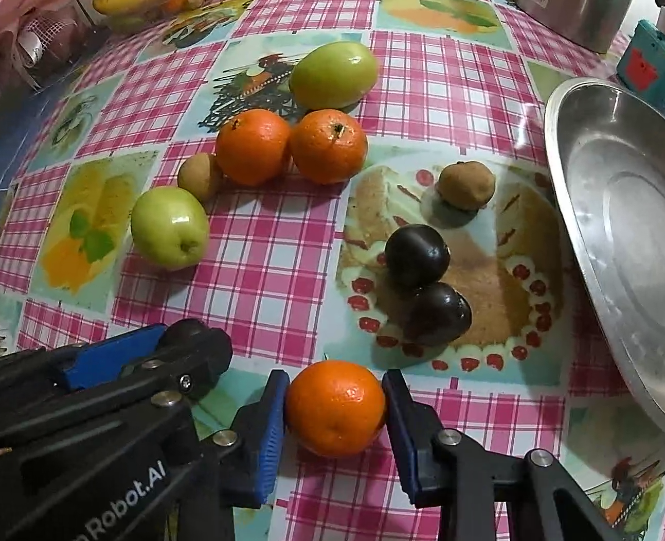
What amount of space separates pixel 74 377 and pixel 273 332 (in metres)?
0.089

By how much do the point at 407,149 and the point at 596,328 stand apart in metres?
0.139

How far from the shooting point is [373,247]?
14.5 cm

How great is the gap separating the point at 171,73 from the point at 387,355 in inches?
11.23

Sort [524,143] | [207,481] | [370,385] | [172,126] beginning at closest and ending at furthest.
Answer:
[207,481]
[370,385]
[524,143]
[172,126]

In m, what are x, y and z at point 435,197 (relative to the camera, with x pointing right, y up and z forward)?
(0.051, 0.037, 0.149)

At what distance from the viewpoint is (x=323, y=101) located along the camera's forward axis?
0.155 m

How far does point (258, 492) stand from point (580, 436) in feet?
0.485

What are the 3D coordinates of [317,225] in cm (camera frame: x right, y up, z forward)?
(-0.7, 2.2, 15.1)

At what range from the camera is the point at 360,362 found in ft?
0.423

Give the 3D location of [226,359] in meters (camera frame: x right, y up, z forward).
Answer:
(-0.045, -0.037, 0.123)

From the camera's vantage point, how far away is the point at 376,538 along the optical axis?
0.318ft

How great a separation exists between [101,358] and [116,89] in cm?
29.0

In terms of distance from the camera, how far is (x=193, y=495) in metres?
0.050

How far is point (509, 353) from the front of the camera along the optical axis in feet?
0.400

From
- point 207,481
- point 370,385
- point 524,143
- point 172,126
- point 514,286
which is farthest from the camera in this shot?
point 172,126

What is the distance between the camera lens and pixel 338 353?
13.1 centimetres

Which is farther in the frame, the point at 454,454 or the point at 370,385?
the point at 370,385

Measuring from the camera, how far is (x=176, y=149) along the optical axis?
0.182 meters

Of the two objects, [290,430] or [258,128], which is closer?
[290,430]

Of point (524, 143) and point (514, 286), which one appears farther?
point (524, 143)

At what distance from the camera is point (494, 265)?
5.32 inches

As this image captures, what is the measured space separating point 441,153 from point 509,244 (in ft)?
0.198
